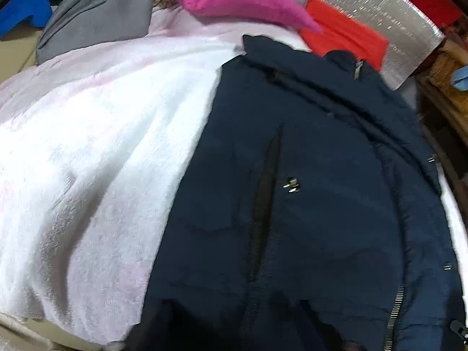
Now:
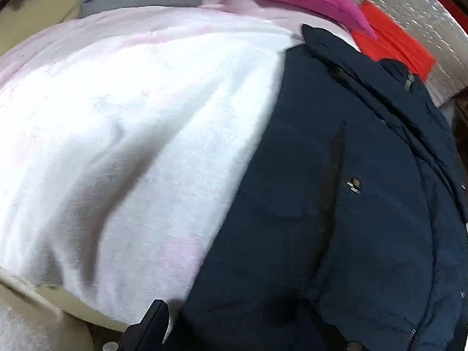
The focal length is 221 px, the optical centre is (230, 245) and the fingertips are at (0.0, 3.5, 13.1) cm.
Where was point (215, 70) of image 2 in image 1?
[152, 102]
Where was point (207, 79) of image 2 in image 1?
[142, 114]
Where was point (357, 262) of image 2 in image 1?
[301, 258]
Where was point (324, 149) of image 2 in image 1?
[257, 156]
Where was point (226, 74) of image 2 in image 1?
[160, 104]
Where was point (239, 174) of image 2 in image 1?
[172, 199]
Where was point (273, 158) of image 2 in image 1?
[203, 177]
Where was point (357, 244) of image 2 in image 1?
[298, 241]
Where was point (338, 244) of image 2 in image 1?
[277, 245]
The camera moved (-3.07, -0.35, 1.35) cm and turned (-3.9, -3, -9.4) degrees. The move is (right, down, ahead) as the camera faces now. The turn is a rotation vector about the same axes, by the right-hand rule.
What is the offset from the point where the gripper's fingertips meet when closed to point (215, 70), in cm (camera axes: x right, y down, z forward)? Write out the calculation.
In image 1: (152, 102)
Lens distortion: too large to triangulate
Depth by eye ≈ 15.9 cm
Right of the camera ≈ -1.4 cm
Down from the camera ≈ -16.5 cm
From the fingertips = (right, down, depth) − fingertips = (-1.4, -16.5, 15.9) − (0.0, 3.5, 13.1) = (-1.4, -20.0, 2.8) cm
Between the fingers? no
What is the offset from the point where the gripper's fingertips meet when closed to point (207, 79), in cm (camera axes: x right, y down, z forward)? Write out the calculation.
In image 1: (142, 114)
Lens distortion: too large to triangulate
Depth by eye ≈ 15.3 cm
Right of the camera ≈ -2.1 cm
Down from the camera ≈ -14.6 cm
From the fingertips = (right, down, depth) − fingertips = (-2.1, -14.6, 15.3) − (0.0, 3.5, 13.1) = (-2.1, -18.1, 2.2) cm
Between the fingers? no
